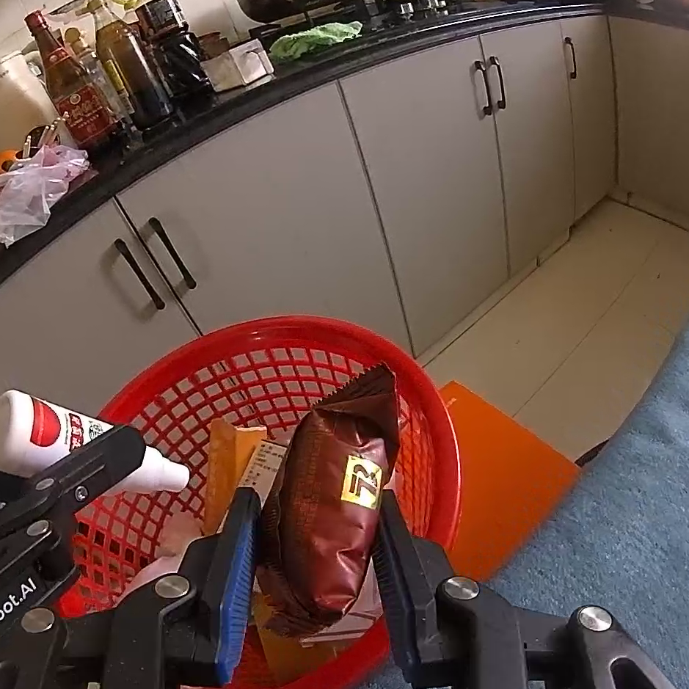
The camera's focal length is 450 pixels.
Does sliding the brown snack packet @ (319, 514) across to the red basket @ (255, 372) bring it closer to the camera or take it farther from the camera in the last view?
farther

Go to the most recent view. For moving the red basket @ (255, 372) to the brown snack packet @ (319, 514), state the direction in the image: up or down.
down

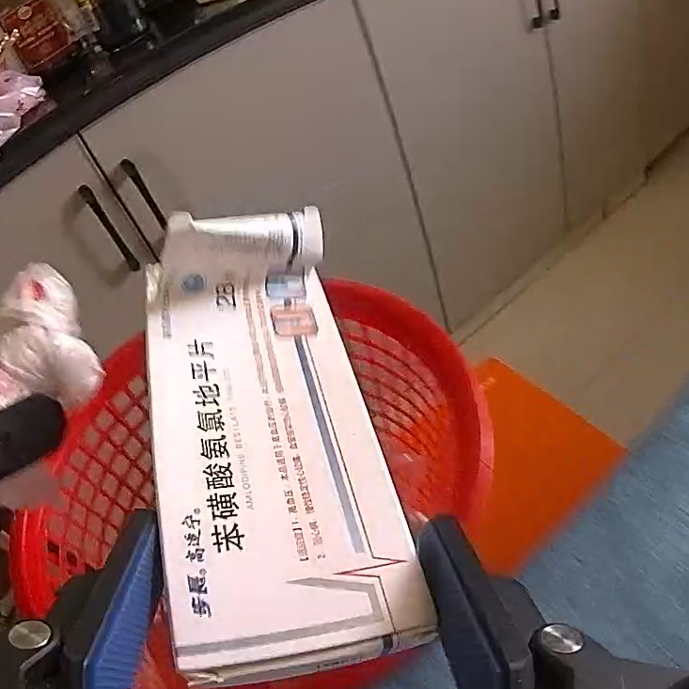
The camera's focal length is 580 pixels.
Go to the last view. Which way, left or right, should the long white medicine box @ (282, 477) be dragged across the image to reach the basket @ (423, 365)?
right

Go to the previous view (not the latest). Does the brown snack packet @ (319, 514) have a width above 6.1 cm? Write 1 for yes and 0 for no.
0

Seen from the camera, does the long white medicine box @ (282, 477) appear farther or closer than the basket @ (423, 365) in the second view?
closer

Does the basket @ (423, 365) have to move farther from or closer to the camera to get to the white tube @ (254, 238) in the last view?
closer

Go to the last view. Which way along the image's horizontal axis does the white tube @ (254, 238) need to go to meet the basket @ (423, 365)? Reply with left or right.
right

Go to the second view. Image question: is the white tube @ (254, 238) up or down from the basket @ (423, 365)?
up

